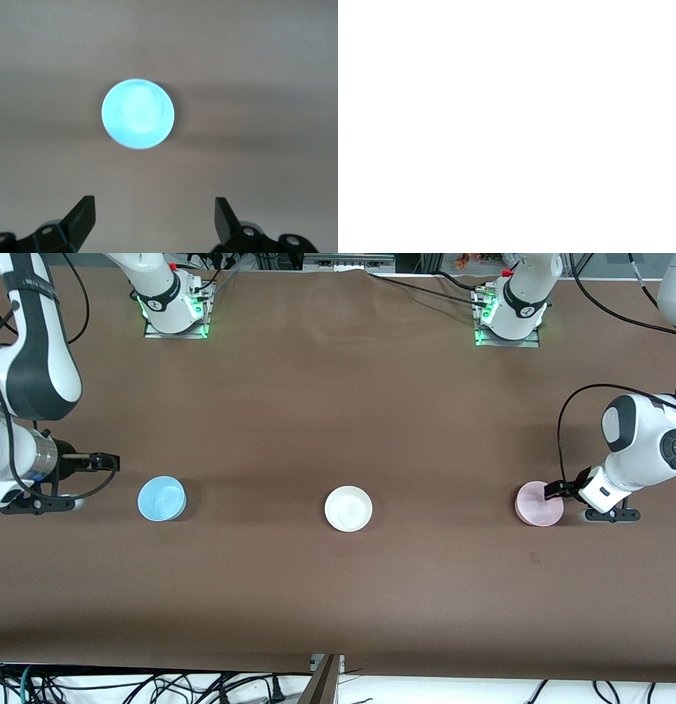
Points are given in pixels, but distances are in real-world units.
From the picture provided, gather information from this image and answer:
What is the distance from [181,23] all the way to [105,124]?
208 millimetres

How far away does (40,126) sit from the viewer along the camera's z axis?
0.387 meters

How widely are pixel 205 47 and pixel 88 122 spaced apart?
251 mm

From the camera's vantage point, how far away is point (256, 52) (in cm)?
34.5

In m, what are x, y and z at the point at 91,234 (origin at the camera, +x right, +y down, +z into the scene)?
(-0.184, 0.251, 0.474)

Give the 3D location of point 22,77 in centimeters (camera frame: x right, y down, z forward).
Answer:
(-26.0, -8.8, 35.6)

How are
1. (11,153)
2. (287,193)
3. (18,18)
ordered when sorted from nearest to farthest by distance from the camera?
(18,18) → (11,153) → (287,193)

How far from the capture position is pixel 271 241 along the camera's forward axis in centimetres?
10.4

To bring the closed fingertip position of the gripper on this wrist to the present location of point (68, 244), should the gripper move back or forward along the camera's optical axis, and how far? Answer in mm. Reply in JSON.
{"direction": "back", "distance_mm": 74}

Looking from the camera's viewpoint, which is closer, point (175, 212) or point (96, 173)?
point (96, 173)

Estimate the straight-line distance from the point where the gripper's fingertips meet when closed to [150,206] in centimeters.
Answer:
31.0

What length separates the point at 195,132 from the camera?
394mm

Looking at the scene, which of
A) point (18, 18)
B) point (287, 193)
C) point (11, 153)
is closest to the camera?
point (18, 18)

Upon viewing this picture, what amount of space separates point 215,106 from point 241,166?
14.1 centimetres

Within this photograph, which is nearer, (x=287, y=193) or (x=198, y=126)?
(x=198, y=126)

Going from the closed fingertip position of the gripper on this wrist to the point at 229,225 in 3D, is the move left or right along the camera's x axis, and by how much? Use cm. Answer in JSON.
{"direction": "right", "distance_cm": 4.4}

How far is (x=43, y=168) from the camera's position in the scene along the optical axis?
0.417m

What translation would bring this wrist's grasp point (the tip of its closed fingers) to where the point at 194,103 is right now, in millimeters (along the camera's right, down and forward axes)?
(54, -103, 212)

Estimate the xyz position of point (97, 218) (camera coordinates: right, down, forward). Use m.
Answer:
(-0.164, 0.207, 0.460)

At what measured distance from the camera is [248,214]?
456 millimetres

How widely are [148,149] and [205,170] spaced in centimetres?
12.4

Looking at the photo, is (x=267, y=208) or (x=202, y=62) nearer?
(x=202, y=62)

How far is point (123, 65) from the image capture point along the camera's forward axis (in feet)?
1.153

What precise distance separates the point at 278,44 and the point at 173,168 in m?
0.295

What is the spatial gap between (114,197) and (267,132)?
34.2 centimetres

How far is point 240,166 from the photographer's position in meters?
0.417

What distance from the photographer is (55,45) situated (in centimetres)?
33.9
